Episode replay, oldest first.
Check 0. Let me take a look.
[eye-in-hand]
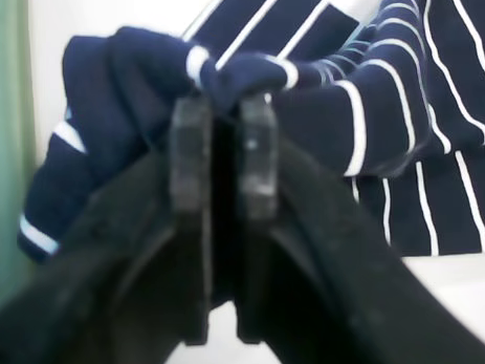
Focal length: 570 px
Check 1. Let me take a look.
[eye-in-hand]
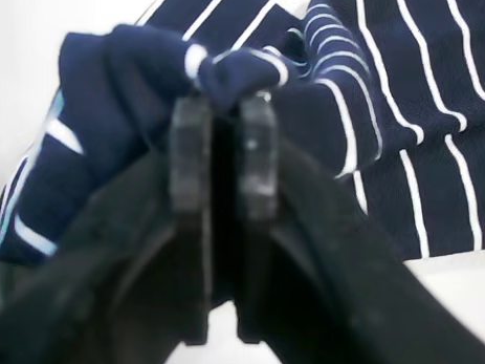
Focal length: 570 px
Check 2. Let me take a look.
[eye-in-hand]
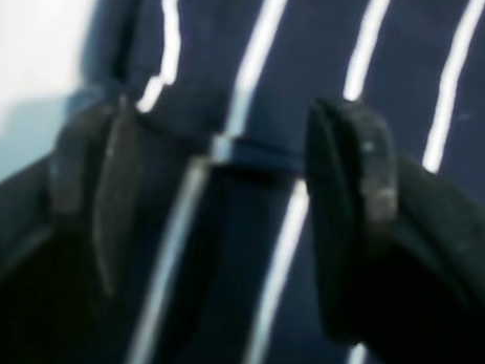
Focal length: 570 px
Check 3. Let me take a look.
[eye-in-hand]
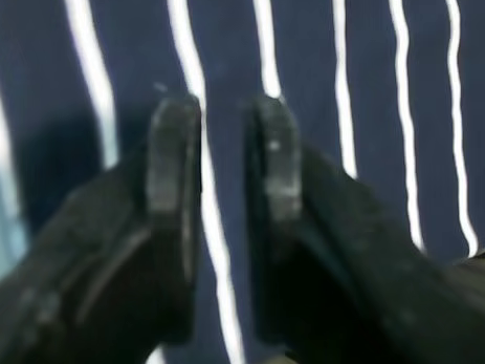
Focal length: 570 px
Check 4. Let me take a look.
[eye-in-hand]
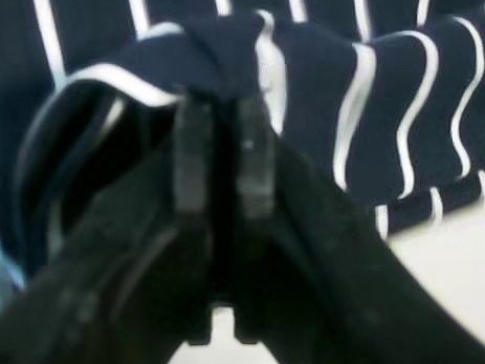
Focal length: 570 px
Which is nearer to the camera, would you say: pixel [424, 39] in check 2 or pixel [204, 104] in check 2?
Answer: Pixel [204, 104] in check 2.
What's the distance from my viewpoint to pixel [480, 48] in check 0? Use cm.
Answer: 32.7 cm.
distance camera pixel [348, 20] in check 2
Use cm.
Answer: 14.0 cm.
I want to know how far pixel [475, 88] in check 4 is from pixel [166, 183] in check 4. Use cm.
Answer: 16.9 cm.
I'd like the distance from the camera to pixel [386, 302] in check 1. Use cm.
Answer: 6.8 cm.
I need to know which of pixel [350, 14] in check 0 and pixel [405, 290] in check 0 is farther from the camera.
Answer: Pixel [350, 14] in check 0.
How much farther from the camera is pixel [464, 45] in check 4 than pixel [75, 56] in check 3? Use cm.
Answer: 8.0 cm.
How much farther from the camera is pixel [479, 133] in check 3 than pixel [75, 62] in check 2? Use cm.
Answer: 10.5 cm.
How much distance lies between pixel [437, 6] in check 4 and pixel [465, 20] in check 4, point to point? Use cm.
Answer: 1.3 cm.
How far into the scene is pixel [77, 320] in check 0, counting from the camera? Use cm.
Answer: 6.7 cm.
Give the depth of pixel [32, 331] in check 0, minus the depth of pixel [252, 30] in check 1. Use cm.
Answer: -26.9 cm.
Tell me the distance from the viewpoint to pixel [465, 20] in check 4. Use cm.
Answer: 22.1 cm.
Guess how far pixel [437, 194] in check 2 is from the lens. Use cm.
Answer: 8.4 cm.
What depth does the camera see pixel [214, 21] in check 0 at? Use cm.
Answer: 34.7 cm.
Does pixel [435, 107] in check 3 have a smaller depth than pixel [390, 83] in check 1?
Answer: Yes.
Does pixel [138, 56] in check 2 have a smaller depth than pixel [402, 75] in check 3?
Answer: Yes.
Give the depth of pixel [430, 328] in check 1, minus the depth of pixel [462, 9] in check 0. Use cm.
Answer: -26.9 cm.
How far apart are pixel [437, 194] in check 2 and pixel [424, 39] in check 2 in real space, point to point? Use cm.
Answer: 8.0 cm.
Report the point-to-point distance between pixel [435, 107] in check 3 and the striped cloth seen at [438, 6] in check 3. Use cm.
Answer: 3.6 cm.
